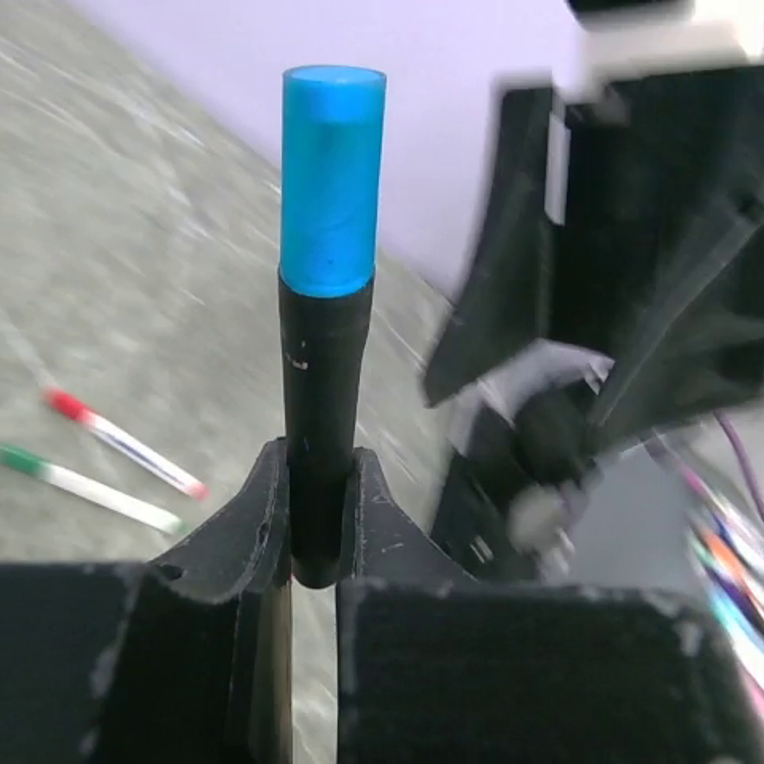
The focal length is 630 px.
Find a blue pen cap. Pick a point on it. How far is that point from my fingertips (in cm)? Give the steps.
Where the fingertips would meet: at (329, 460), depth ≈ 14.9 cm
Blue pen cap: at (333, 104), depth ≈ 8.8 cm
Forward = object depth - fingertip depth = 8.8 - 14.9 = -6.1 cm
Right of the fingertips ≈ 0.3 cm
Down from the fingertips ≈ -5.8 cm
Distance = √(forward² + right² + down²) = √((-6.1)² + 0.3² + (-5.8)²) = 8.4 cm
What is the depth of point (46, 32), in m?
0.642
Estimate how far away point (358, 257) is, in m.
0.103
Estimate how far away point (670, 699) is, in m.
0.031
